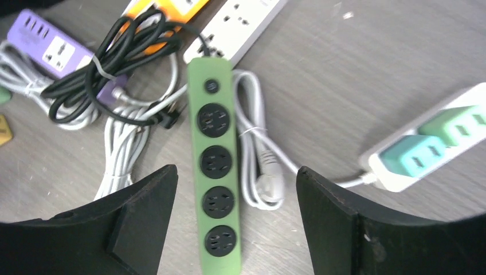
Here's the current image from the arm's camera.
Prompt: With a gradient filter shading the upper part of the frame, which of the teal plug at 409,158 or the green power strip at 210,74 receives heavier shading?
Response: the green power strip

Prompt: Were the teal plug moved across to the gripper's other side, would it appear right of the gripper in the image?
Response: no

Prompt: Suppose the teal plug gets packed so it sits right over the green power strip at 210,74. In the photo, does the teal plug move right or left?
Response: left

